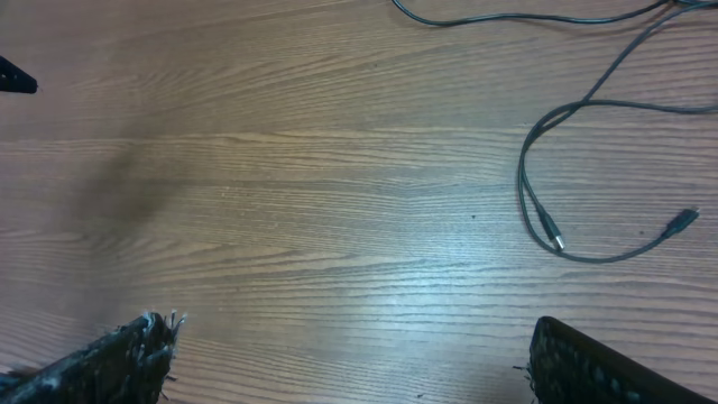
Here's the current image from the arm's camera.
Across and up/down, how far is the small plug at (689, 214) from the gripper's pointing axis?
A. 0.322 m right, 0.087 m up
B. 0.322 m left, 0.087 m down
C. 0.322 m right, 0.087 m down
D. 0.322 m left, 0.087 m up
C
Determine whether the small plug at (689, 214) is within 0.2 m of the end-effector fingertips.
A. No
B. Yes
A
